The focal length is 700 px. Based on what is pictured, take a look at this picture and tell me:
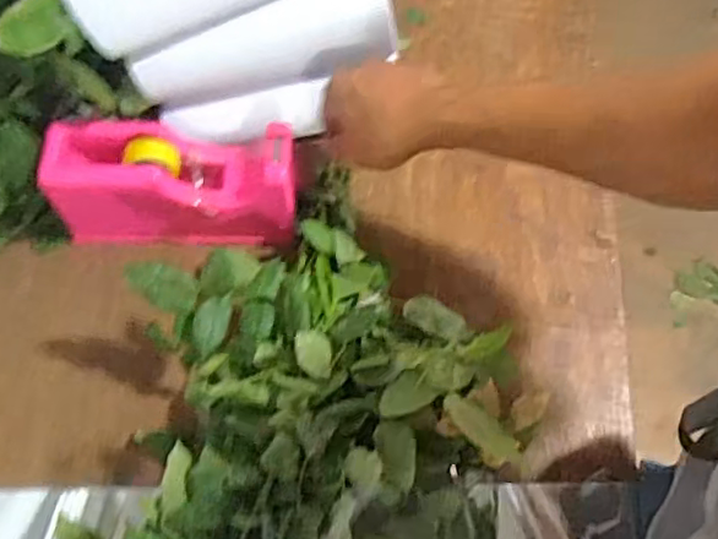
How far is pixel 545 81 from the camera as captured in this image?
450 millimetres

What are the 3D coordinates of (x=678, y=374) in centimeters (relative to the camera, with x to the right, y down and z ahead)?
(61.5, 20.2, 135.2)

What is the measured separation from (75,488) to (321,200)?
0.291 meters

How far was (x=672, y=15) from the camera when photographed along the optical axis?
170.1 cm

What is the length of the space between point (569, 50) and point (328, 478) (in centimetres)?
50.7

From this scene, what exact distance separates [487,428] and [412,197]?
0.251m

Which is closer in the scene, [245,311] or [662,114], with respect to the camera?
[662,114]

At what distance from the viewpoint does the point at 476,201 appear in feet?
2.096

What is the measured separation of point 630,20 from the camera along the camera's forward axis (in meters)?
1.667

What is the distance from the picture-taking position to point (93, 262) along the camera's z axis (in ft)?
1.958

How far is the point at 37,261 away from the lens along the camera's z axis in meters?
0.601

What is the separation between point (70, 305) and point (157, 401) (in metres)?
0.116

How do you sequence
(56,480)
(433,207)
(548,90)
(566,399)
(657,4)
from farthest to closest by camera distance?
(657,4), (433,207), (566,399), (56,480), (548,90)

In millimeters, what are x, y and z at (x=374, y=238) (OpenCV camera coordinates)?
(13, -27, 607)

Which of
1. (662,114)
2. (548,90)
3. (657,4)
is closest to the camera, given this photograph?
(662,114)

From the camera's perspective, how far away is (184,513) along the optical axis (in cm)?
42.5

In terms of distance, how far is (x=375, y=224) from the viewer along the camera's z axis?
614 millimetres

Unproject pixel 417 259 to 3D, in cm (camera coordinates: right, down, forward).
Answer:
(5.1, -0.9, 60.9)

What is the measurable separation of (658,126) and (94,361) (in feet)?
1.447

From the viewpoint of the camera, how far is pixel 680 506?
453 mm

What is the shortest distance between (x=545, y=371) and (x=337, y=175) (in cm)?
24.3

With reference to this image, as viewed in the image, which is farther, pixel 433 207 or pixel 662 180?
pixel 433 207

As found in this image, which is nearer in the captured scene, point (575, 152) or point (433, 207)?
point (575, 152)
